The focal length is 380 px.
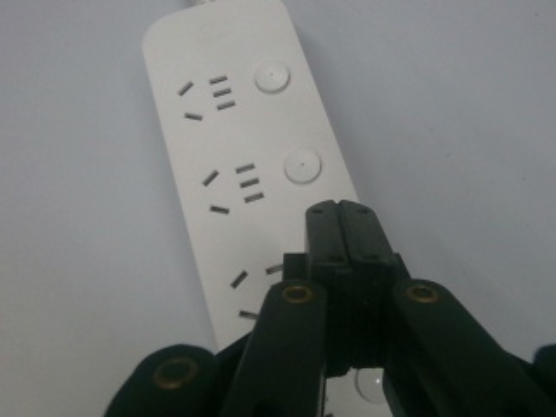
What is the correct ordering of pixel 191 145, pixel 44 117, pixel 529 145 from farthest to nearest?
pixel 44 117 → pixel 529 145 → pixel 191 145

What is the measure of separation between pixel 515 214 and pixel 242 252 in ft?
0.419

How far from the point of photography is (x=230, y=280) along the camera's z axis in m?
0.141

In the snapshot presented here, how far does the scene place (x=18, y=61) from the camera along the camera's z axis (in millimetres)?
207

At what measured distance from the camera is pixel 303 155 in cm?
14.9

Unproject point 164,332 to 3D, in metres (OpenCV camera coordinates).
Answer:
(-0.050, 0.055, 0.169)

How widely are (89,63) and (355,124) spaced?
0.471ft

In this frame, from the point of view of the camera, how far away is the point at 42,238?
0.183 meters

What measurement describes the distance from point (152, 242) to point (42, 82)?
0.107 meters

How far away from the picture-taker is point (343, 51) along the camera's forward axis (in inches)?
7.68

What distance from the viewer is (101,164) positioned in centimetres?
19.0

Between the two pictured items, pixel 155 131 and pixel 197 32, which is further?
pixel 155 131

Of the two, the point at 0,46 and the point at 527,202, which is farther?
the point at 0,46

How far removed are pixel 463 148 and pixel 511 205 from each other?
3.5 cm

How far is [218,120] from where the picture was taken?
0.513ft

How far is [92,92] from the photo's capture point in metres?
0.199

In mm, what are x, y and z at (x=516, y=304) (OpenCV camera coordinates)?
(106, 43, 161)

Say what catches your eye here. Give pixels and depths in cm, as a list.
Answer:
- white power strip (233,148): 15.3 cm
